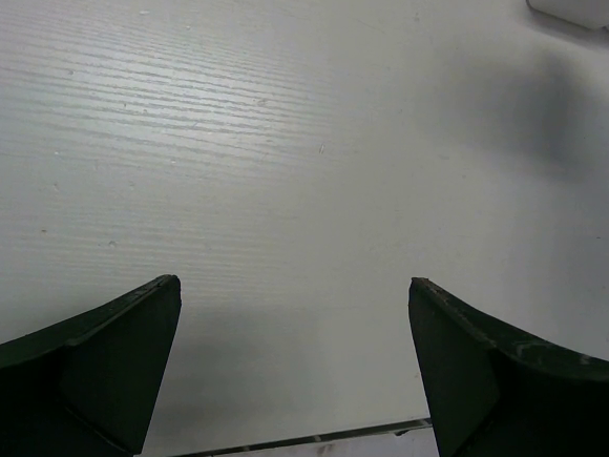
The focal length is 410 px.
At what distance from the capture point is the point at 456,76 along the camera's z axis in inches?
12.46

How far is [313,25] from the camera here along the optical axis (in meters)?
0.271

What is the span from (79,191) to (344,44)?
0.627 ft

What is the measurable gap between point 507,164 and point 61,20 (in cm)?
32.7

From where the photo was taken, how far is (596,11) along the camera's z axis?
1.112ft

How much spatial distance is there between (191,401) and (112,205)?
0.130 meters

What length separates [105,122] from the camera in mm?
229

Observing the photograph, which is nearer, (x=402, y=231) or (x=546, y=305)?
(x=402, y=231)

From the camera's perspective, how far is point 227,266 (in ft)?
0.851

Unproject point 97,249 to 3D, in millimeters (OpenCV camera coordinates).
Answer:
(-117, 12, 231)

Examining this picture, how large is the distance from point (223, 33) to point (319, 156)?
3.75 inches

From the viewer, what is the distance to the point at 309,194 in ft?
0.909

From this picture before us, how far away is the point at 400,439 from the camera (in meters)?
0.314

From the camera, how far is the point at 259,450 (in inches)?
10.73

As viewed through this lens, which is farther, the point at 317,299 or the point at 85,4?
the point at 317,299

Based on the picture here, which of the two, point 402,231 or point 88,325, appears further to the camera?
point 402,231

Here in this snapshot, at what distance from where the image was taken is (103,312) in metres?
0.105

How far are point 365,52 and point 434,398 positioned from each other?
240 millimetres

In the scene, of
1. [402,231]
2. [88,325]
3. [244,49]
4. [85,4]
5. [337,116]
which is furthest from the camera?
[402,231]

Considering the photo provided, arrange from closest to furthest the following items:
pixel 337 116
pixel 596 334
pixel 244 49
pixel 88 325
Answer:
1. pixel 88 325
2. pixel 244 49
3. pixel 337 116
4. pixel 596 334

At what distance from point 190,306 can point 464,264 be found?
216 mm

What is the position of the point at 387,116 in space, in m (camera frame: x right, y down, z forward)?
(0.060, -0.080, 0.296)

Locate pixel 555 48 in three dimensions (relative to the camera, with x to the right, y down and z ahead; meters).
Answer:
(0.217, -0.155, 0.355)
